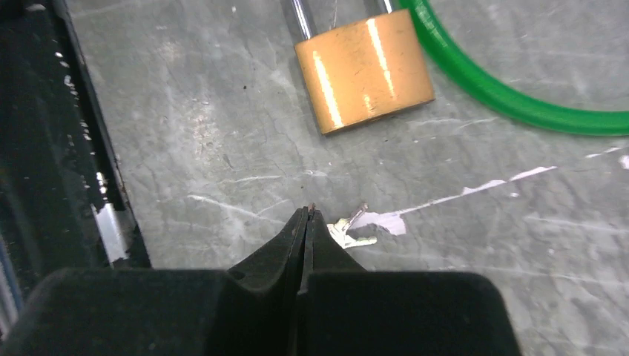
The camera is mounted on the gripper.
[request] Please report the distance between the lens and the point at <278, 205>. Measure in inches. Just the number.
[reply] 6.6
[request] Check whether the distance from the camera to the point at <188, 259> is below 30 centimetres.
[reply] yes
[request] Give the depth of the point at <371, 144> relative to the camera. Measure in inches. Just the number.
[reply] 6.5
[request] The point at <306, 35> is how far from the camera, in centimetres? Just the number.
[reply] 15.9
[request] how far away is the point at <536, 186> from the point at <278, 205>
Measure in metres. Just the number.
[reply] 0.135
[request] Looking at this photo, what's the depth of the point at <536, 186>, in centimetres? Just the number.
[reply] 16.7
